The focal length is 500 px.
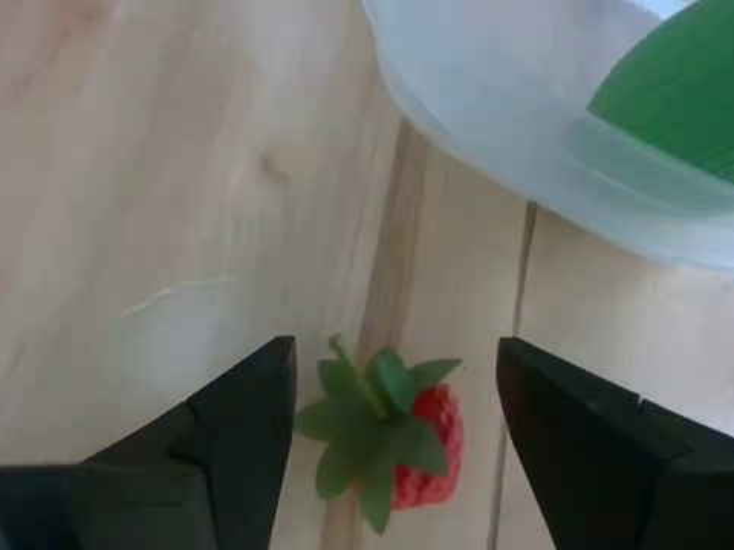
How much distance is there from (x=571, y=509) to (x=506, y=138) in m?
0.075

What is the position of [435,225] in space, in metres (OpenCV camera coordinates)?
(0.020, -0.015, 0.146)

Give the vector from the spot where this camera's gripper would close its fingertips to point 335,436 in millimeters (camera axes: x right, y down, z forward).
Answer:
(-16, 18, 1)

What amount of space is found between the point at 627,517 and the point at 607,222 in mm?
68

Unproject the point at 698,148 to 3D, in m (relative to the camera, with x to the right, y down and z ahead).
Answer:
(0.068, -0.026, 0.101)

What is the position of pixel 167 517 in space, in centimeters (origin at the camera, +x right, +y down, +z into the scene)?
(-1.9, 2.3, 4.7)

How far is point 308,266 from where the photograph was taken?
136 millimetres

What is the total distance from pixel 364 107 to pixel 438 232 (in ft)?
0.145

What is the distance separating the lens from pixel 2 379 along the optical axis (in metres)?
0.116

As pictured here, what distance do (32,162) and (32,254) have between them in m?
0.025

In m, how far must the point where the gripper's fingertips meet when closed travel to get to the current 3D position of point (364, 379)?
0.012

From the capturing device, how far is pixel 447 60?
0.108 metres

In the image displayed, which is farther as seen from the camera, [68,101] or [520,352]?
[68,101]

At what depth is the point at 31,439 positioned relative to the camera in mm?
114

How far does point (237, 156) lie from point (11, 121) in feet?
0.193

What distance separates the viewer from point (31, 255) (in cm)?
12.3

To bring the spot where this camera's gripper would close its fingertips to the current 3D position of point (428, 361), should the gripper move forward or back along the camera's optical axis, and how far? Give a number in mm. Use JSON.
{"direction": "forward", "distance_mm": 27}

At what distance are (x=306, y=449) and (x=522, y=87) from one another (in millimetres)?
98

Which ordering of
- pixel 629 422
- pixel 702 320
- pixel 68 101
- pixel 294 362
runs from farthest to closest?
pixel 702 320
pixel 68 101
pixel 294 362
pixel 629 422

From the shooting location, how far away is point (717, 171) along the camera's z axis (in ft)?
0.334

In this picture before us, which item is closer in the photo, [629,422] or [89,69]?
[629,422]

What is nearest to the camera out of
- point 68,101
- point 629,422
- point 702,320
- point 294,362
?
point 629,422

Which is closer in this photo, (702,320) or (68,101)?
(68,101)

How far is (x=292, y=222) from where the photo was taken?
0.138 meters

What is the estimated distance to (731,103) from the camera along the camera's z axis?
94 millimetres

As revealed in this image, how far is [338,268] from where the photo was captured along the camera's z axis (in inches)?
5.41

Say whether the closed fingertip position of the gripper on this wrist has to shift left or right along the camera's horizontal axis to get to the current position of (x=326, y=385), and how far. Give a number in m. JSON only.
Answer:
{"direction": "left", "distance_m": 0.019}
